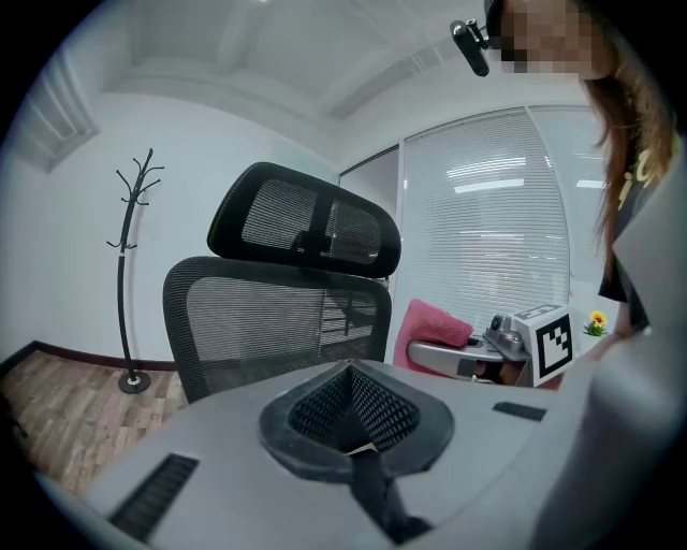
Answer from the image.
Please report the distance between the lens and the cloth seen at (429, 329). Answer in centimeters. approx. 15.9 cm
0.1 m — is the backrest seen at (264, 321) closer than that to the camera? no
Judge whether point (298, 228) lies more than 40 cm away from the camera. no
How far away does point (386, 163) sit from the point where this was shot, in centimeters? approx. 138.4 cm
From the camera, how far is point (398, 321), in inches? approx. 45.0 in
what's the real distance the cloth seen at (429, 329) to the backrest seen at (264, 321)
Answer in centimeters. approx. 29.3 cm
